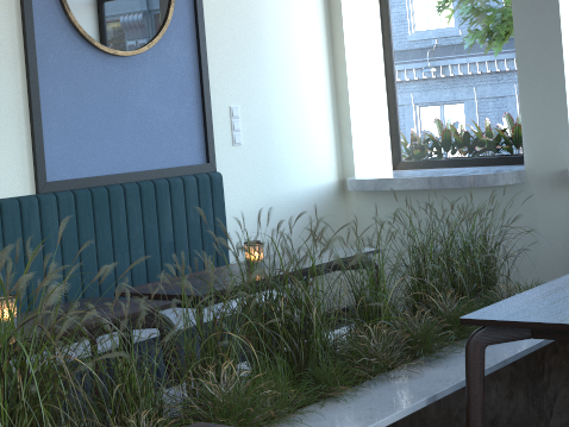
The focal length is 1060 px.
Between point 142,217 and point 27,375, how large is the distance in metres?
2.90

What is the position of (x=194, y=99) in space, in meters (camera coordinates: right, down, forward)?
(-0.53, -0.68, 6.25)

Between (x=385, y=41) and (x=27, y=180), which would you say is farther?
(x=385, y=41)

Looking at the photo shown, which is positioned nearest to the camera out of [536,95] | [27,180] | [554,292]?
[554,292]

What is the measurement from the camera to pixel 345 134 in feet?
24.0

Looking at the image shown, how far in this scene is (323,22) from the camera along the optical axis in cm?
723

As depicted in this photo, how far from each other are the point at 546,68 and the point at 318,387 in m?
3.42

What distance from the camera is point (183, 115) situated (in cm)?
618

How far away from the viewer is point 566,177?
6321mm

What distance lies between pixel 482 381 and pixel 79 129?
300cm

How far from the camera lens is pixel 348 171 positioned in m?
7.35

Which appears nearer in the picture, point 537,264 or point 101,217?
point 101,217

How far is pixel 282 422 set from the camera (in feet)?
10.8

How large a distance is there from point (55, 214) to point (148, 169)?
0.75 m

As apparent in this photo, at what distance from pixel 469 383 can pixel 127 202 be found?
9.47 feet

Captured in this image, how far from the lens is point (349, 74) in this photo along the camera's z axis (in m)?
7.27

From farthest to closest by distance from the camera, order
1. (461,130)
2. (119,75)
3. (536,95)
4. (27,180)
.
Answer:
(461,130) > (536,95) > (119,75) > (27,180)

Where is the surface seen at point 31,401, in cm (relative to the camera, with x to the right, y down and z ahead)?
(-63, 46, 272)

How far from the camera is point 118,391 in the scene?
3.06 meters

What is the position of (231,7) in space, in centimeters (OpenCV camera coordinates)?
(-33, -128, 650)

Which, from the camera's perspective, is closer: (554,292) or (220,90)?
(554,292)

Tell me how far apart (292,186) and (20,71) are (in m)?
2.20

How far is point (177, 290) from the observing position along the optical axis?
4.39 metres
